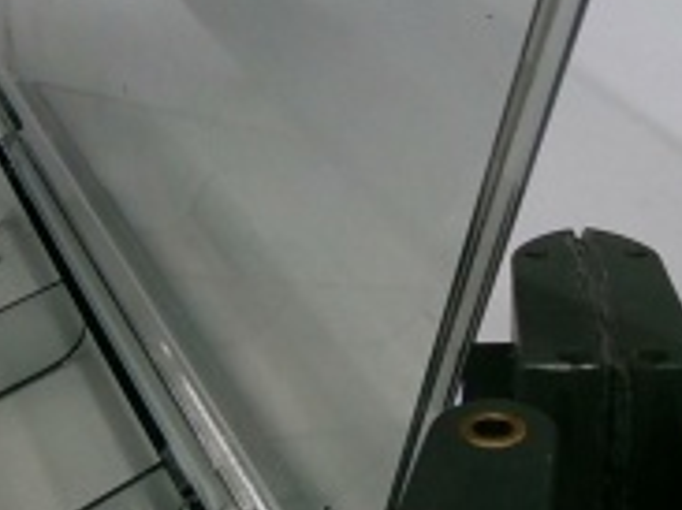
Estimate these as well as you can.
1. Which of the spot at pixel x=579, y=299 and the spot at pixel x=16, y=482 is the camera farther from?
spot at pixel x=16, y=482
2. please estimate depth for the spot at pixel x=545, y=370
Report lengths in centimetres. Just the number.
7.6
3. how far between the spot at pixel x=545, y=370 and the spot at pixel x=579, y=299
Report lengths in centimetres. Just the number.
1.5
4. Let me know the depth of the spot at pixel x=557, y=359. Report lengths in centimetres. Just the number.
7.7
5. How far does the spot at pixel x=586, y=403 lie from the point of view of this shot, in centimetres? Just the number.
7.5
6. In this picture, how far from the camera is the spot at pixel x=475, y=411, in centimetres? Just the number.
7.1
